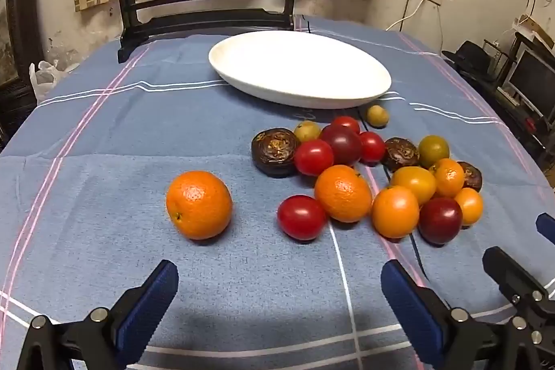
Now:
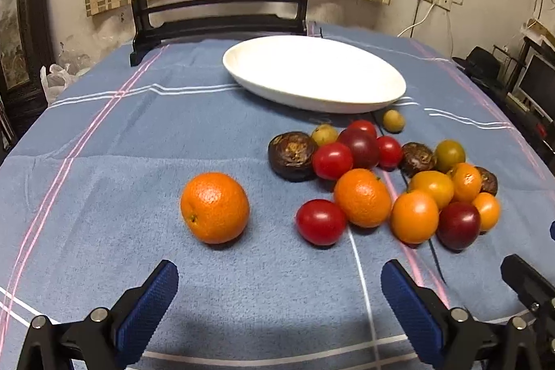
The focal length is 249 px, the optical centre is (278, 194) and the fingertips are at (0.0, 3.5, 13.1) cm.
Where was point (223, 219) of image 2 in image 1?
[206, 216]
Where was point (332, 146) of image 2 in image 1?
[314, 143]
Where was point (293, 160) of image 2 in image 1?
[275, 157]
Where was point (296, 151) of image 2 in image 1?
[278, 147]
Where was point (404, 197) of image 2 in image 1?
[384, 193]
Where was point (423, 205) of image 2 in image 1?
[403, 200]
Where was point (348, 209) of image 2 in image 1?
[328, 205]
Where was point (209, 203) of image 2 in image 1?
[193, 201]
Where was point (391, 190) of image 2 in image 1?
[373, 185]
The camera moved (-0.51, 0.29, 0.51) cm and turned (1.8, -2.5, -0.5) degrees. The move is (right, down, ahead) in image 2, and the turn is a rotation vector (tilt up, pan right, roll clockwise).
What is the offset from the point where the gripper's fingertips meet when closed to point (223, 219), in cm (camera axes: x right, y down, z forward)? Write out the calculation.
In image 1: (206, 216)
Lens distortion: small
Without the rotation = (206, 216) rotated by (-1.8, 2.5, 0.5) degrees = (217, 223)
Disparity in x = 217 - 223 = -6 px, too small to triangulate
Depth by eye ≈ 14.0 cm
Right of the camera = (x - centre x) · depth / focal length = (223 - 278) · 14.0 / 249 = -3.1 cm
Down from the camera = (y - centre y) · depth / focal length = (219 - 194) · 14.0 / 249 = 1.4 cm
From the fingertips = (right, down, depth) - fingertips = (-3.1, 1.4, 14.0) - (0.0, 3.5, 13.1) = (-3.1, -2.1, 0.9) cm
Would the fingertips close on that exact spot? maybe
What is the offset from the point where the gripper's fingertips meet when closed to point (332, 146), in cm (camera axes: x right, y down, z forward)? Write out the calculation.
In image 1: (314, 143)
Lens distortion: small
Without the rotation = (314, 143) rotated by (-1.8, 2.5, 0.5) degrees = (325, 151)
Disparity in x = 325 - 332 = -7 px, too small to triangulate
Depth by eye ≈ 17.9 cm
Right of the camera = (x - centre x) · depth / focal length = (332 - 278) · 17.9 / 249 = 3.9 cm
Down from the camera = (y - centre y) · depth / focal length = (146 - 194) · 17.9 / 249 = -3.5 cm
From the fingertips = (right, down, depth) - fingertips = (3.9, -3.5, 17.9) - (0.0, 3.5, 13.1) = (3.9, -7.0, 4.8) cm
Would the fingertips close on that exact spot? no
